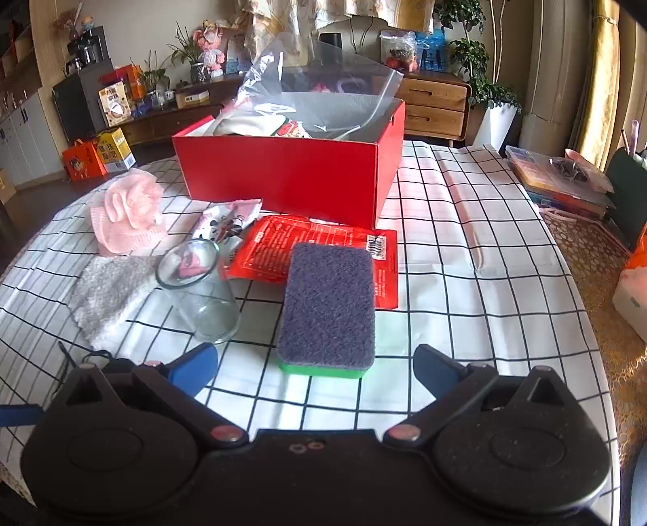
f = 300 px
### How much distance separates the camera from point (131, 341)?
Roughly 9.8 inches

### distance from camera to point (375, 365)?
Roughly 8.9 inches

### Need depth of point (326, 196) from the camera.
Roughly 12.9 inches

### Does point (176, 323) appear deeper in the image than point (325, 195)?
No

